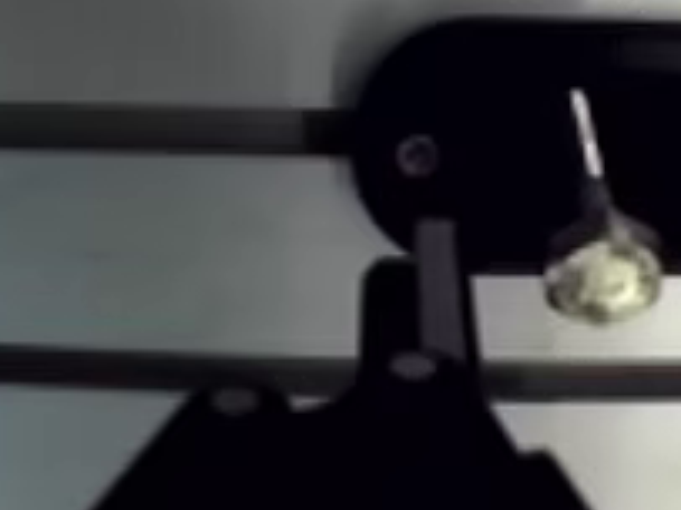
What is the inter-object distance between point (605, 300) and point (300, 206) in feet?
0.233

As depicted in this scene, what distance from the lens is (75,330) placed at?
248 mm

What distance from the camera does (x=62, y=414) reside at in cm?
25.6

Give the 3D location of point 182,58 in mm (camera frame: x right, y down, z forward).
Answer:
(-28, -35, 225)

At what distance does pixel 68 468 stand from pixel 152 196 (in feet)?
0.211

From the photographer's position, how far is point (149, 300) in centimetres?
24.5

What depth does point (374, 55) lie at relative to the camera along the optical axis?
22.4 cm

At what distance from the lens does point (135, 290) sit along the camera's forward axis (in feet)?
0.801

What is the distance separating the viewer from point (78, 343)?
0.249 meters

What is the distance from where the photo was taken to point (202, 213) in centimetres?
23.7

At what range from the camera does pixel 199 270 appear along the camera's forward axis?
0.242m

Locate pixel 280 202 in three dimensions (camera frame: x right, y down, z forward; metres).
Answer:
(-0.011, -0.010, 0.236)

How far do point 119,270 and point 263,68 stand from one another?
0.159 ft

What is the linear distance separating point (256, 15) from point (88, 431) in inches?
3.66

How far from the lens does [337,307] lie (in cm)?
24.4

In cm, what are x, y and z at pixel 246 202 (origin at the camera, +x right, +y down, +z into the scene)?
(-1.7, -1.0, 23.6)

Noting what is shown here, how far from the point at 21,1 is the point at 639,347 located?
0.133 meters
